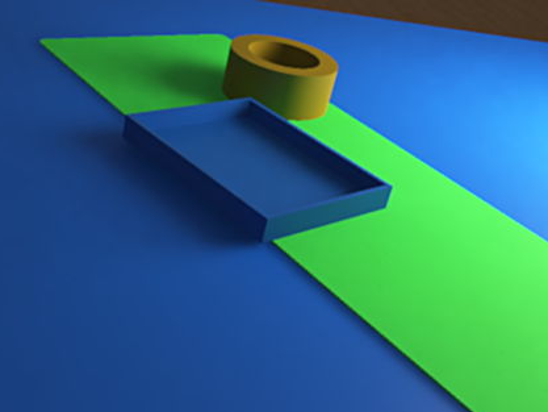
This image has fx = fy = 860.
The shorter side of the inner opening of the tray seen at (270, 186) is 13.9 centimetres.
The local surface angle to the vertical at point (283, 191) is 90 degrees.
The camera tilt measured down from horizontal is 27 degrees.
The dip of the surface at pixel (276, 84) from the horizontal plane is 90 degrees.
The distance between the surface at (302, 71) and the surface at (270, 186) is 18.4 centimetres.
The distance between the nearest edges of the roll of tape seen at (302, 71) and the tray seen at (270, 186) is 2.0 centimetres.
